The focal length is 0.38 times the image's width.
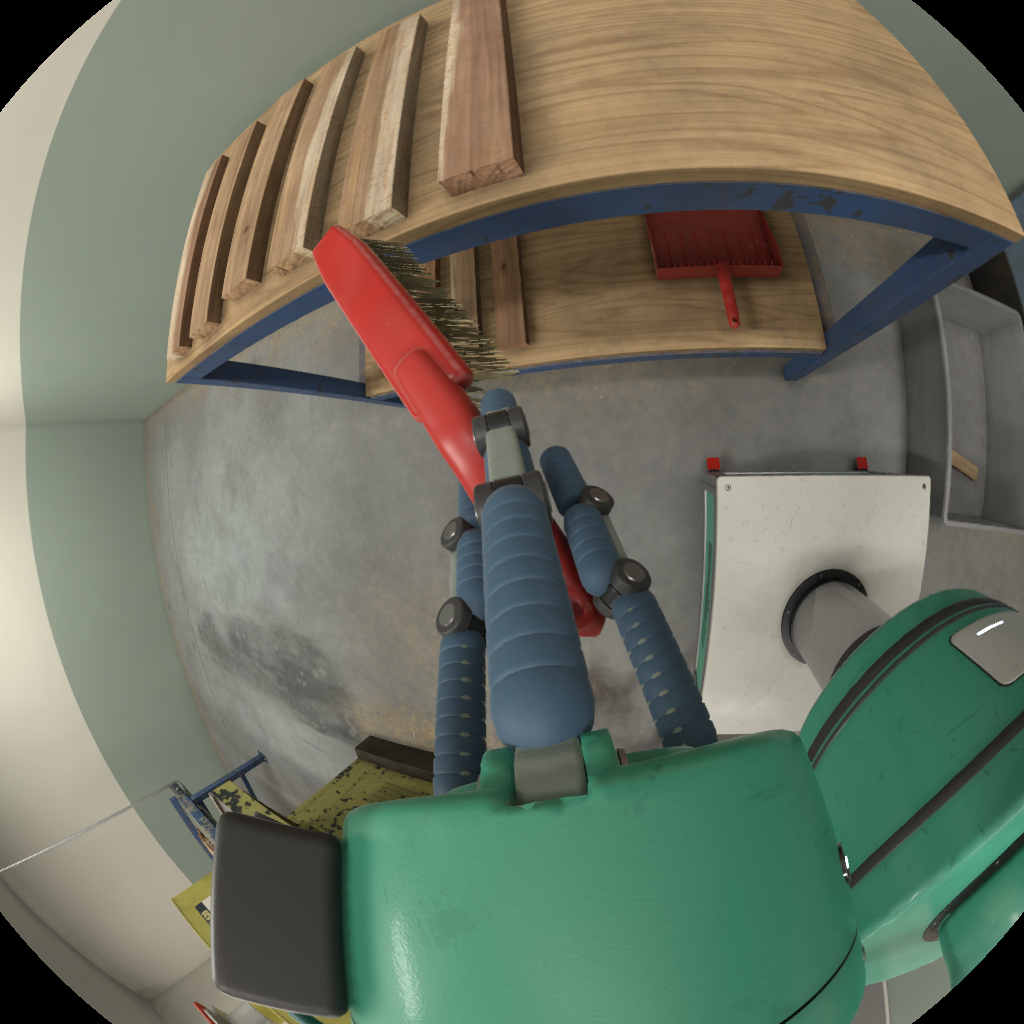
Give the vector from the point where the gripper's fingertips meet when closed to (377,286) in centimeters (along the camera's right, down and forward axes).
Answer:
(-7.2, -9.7, 0.1)

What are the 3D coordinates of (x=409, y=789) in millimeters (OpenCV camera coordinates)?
(-394, 1066, 1207)

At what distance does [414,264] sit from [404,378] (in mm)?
121

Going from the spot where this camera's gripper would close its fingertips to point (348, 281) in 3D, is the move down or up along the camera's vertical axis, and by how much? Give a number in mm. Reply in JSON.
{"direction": "up", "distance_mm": 110}

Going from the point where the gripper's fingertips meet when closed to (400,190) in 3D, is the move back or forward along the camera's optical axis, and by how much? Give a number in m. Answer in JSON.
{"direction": "forward", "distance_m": 0.060}

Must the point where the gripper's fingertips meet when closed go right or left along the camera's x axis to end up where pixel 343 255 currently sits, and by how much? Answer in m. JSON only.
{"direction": "left", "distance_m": 0.101}

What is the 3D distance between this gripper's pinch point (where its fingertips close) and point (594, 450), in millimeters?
871

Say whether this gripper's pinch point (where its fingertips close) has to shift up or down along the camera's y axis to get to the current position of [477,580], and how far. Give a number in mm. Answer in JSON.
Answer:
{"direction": "down", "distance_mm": 46}

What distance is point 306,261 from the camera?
29.3 centimetres

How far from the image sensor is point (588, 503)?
0.15m

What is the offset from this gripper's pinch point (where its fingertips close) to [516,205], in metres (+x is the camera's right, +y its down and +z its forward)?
(0.003, -0.206, 0.055)

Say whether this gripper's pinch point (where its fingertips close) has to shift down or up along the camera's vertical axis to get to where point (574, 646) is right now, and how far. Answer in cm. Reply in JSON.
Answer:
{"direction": "down", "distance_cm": 4.3}

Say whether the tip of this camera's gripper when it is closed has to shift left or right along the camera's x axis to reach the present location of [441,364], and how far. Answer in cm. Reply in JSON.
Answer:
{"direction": "left", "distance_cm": 3.2}

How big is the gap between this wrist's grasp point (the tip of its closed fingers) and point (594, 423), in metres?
0.88

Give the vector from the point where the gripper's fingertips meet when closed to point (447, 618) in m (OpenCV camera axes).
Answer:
(-0.022, 0.058, -0.046)

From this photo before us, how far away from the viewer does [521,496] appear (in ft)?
0.29

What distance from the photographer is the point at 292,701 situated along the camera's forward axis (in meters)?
1.74

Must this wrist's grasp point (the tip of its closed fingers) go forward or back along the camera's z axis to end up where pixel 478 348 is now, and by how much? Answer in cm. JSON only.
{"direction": "forward", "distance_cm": 3.2}

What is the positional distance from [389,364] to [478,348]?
5.4cm

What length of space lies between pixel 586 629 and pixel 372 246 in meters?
0.27
